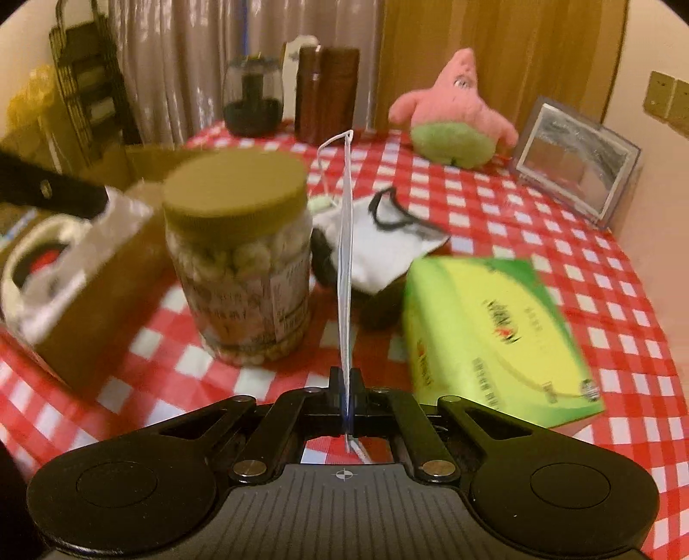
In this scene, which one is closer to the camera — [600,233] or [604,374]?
[604,374]

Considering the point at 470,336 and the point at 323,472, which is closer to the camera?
the point at 323,472

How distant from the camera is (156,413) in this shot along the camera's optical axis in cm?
20.5

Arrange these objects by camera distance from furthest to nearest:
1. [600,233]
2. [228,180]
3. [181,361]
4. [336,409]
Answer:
[600,233]
[181,361]
[228,180]
[336,409]

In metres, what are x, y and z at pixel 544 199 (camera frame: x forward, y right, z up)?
(0.483, 0.363, 0.178)

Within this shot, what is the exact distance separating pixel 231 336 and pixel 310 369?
0.065 m

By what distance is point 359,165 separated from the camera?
0.502 m

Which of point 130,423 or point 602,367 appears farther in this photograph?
point 602,367

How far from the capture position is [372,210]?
346mm

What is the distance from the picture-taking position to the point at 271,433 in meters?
0.076

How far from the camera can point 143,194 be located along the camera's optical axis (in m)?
0.413

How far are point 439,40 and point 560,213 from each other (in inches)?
16.25

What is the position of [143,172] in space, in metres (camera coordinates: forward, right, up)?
(0.426, -0.329, 0.206)

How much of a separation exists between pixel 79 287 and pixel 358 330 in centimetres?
24.7

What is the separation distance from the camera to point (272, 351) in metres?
0.240

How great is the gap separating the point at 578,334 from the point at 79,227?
0.572 meters

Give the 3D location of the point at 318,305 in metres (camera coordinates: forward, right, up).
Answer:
(0.286, -0.023, -0.007)

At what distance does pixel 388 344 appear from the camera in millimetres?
261

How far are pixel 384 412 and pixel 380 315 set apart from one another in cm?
17.9

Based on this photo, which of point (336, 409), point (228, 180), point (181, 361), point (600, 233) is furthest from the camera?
point (600, 233)

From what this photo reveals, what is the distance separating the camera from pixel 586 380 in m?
0.143

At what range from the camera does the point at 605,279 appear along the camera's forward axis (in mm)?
342

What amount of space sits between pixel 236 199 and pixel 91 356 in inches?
7.91
